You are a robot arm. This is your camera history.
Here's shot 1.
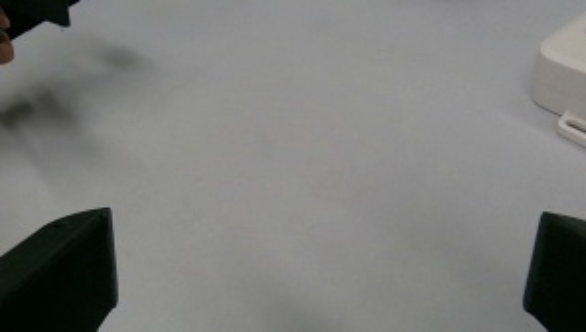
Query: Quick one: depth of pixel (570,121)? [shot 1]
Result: 19.5 cm
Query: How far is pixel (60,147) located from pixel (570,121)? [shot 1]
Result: 31.8 cm
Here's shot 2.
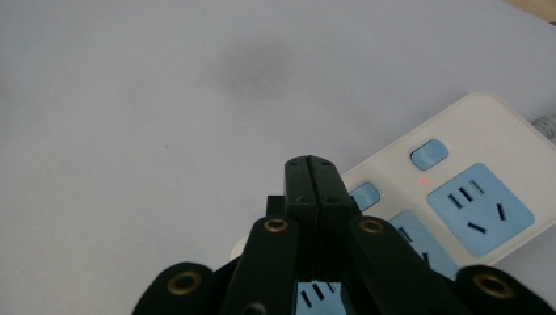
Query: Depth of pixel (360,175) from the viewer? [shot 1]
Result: 21.2 cm
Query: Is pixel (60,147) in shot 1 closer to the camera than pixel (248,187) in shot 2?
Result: no
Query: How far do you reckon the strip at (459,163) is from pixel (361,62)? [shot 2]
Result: 9.7 cm
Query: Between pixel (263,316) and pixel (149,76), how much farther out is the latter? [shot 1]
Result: 17.1 cm
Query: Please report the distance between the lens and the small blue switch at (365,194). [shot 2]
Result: 14.3 cm
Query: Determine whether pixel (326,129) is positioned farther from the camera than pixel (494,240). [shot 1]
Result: yes
